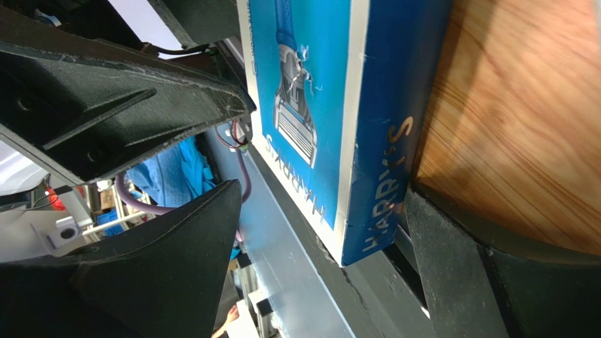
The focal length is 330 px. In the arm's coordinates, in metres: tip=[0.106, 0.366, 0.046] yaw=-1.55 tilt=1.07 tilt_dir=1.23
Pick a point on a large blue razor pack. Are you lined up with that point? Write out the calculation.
Large blue razor pack: pixel (343, 26)
Going straight down, the gripper lands at: (328, 187)
Gap right in the image ≈ 0.009 m
Gap up in the image ≈ 0.072 m
Image right, in the arm's axes = (cos(yaw), sin(yaw)) = (cos(-1.55), sin(-1.55)) = (0.021, -1.000)
Image up, in the arm's axes = (-sin(yaw), cos(yaw)) = (1.000, 0.021)
Move = gap right · image right + gap up · image up = 0.009 · (0.021, -1.000) + 0.072 · (1.000, 0.021) = (0.072, -0.007) m
Target = tip + move = (0.106, 0.366) + (0.072, -0.007) = (0.178, 0.359) m
Distance to move = √(0.072² + (-0.007)²) = 0.072 m
Lined up (within 0.02 m)? 0.072 ≥ 0.02, so no
